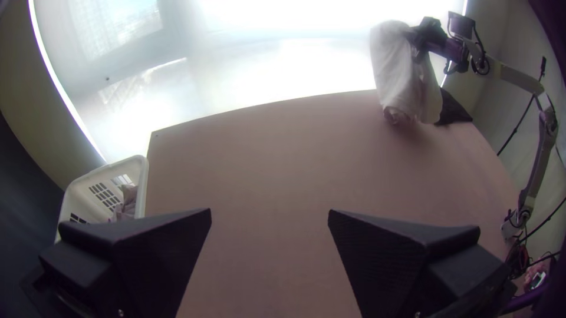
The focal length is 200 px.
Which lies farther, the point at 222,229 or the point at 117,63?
the point at 117,63

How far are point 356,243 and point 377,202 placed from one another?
35.3cm

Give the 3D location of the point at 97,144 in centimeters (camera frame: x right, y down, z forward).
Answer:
(-75.6, -8.1, 66.1)

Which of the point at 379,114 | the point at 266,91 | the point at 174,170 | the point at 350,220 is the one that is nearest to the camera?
the point at 350,220

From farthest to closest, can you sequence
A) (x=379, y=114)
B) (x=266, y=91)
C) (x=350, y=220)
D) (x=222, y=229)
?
1. (x=266, y=91)
2. (x=379, y=114)
3. (x=222, y=229)
4. (x=350, y=220)

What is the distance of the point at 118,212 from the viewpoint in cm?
42.7

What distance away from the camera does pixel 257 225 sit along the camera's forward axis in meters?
0.362

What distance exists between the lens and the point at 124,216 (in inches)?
16.53

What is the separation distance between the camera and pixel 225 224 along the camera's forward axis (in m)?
0.366

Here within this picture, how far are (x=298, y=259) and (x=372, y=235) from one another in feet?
0.942

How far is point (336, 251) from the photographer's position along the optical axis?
32.0 centimetres

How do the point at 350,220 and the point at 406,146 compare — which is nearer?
the point at 350,220

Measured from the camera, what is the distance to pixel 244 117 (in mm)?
559

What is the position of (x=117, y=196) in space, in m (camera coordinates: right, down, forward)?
(-0.500, 0.111, 0.532)

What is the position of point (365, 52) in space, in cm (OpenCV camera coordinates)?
(38.1, -43.3, 64.7)

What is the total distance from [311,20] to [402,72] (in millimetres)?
335

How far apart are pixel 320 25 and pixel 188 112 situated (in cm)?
56.4

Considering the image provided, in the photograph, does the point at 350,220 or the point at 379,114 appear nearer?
the point at 350,220

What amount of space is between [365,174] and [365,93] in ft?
1.168

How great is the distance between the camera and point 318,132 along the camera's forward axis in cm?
50.5

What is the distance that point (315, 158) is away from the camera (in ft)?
1.491

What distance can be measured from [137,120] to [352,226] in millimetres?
818

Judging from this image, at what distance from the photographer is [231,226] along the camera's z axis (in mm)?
363
